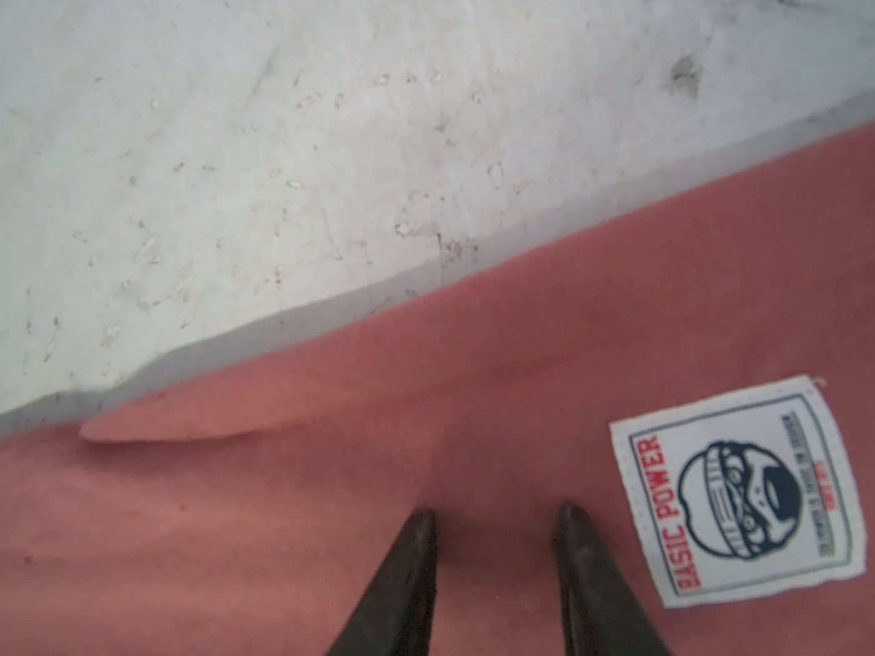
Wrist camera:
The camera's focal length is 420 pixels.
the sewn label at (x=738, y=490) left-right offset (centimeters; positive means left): -5.0
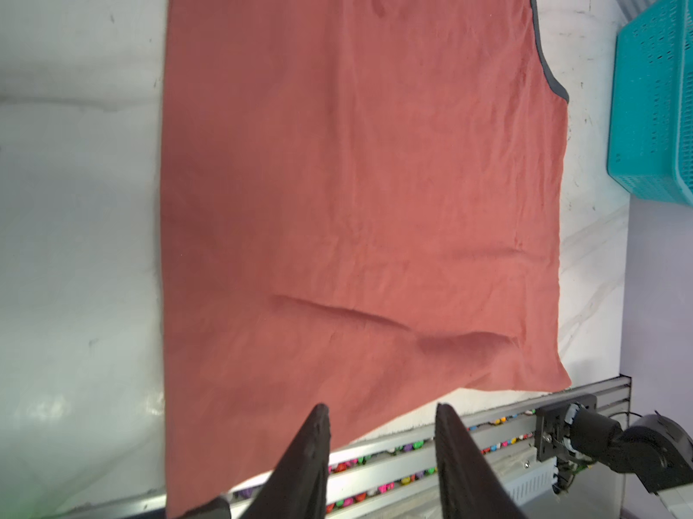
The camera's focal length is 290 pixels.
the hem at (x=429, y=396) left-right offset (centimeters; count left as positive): -4.4
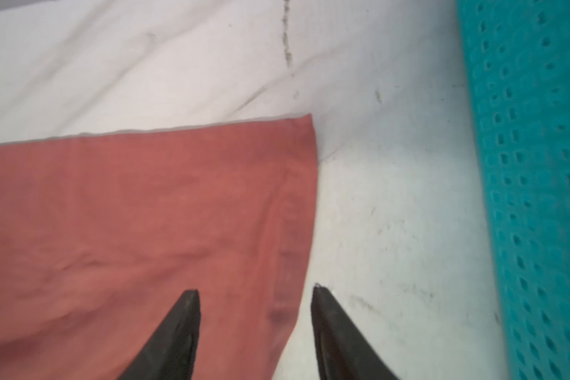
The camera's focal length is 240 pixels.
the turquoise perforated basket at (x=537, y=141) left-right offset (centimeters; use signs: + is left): -13.6
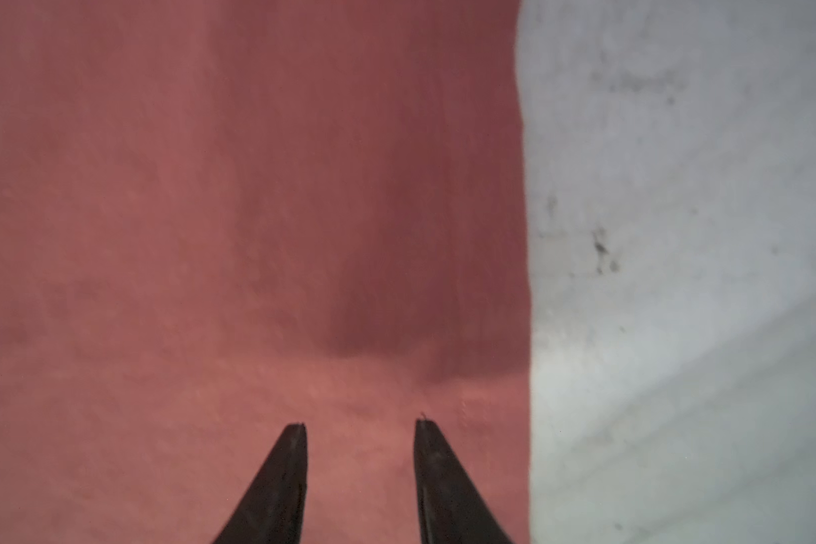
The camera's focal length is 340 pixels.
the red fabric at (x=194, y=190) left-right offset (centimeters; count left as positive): 5.1
